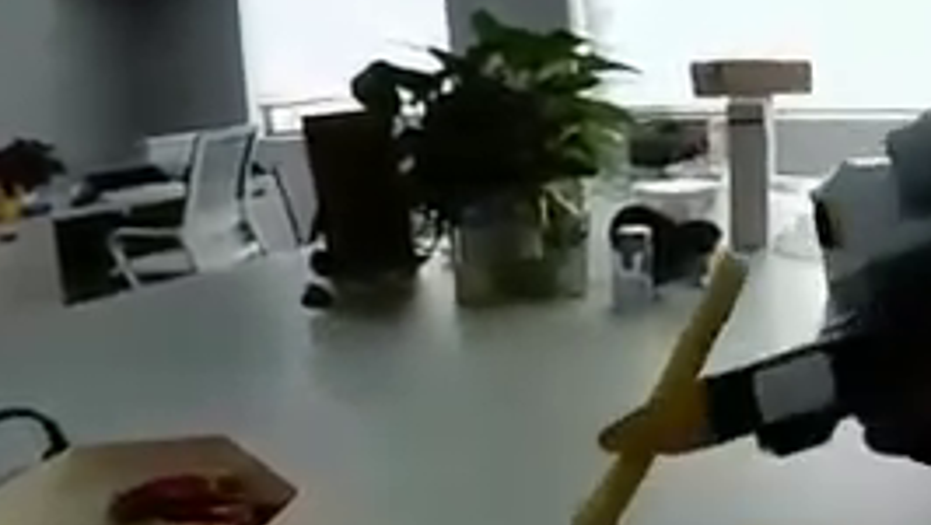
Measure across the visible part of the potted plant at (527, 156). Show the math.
True span ≈ 33.7 cm
Opposite edges: (469, 42), (586, 269)
Apparent span = √((586 - 469)² + (269 - 42)²) = 255 px
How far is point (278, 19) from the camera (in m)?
3.966
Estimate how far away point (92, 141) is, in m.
4.801
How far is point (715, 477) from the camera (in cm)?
40.8
